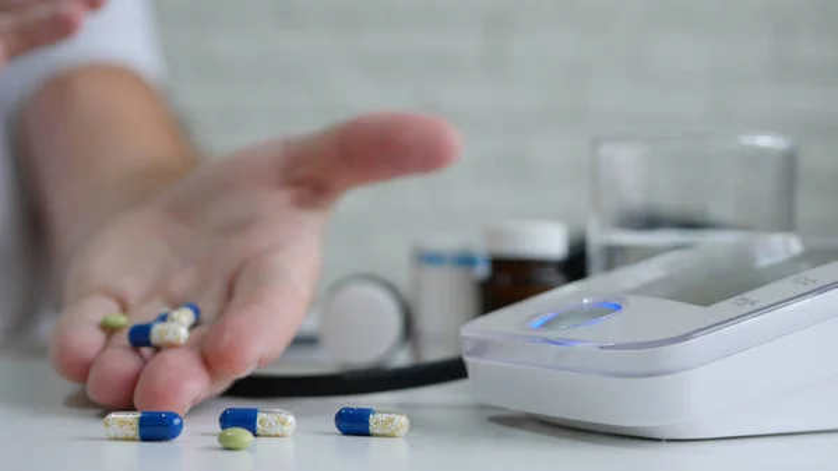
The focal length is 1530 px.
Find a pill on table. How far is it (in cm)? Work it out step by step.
Pixel: (143, 426)
Opposite edges: (105, 426), (182, 426)
Apparent span = 182 - 105 = 77 px
True span ≈ 2.0 cm
Distance from the camera = focal length × true span / apparent span = 1530 × 2.0 / 77 = 39.7 cm
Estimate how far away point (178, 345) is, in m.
0.439
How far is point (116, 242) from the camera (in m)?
0.513
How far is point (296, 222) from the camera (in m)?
0.500
